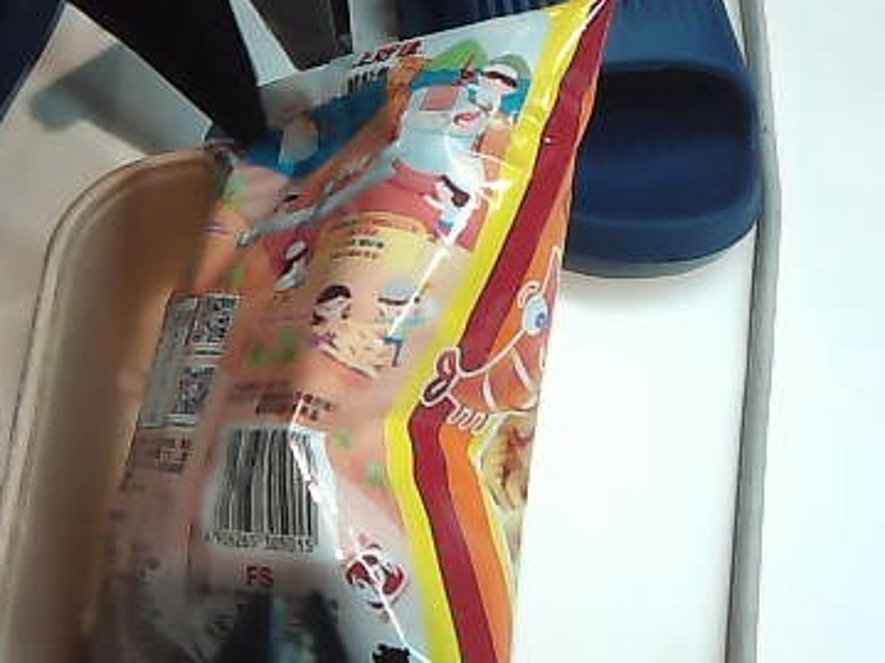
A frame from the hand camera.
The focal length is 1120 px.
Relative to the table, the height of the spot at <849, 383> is 0 mm.
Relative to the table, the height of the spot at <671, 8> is 55 mm.
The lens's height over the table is 330 mm.
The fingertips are 229 mm off the table.
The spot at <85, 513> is 18 mm above the table.
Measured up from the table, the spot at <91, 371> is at 26 mm.
